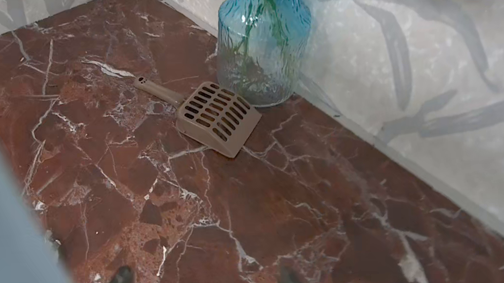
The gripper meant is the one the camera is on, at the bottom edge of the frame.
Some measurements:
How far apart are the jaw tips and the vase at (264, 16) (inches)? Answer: 13.7 inches.
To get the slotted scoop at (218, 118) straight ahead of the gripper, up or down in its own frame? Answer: Down.
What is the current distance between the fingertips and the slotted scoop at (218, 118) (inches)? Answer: 13.2 inches.
